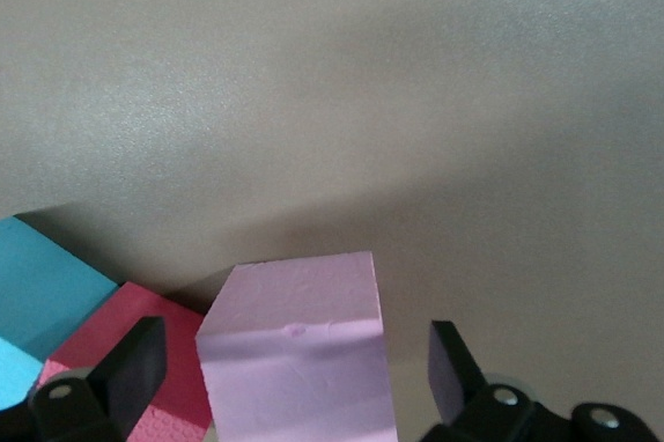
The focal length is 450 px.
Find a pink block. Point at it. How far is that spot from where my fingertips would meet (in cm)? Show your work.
Where the fingertips would meet: pixel (298, 343), depth ~ 16.4 cm
Pink block: pixel (290, 337), depth ~ 14.8 cm
Ahead = object depth - fingertip depth = 14.8 - 16.4 = -1.6 cm
Right of the fingertips ~ -0.1 cm
Down from the fingertips ~ -0.8 cm
Total distance = sqrt(ahead**2 + right**2 + down**2) = sqrt((-1.6)**2 + (-0.1)**2 + (-0.8)**2) = 1.8 cm
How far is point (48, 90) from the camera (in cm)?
19.2
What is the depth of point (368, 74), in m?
0.187
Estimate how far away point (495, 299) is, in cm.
20.5
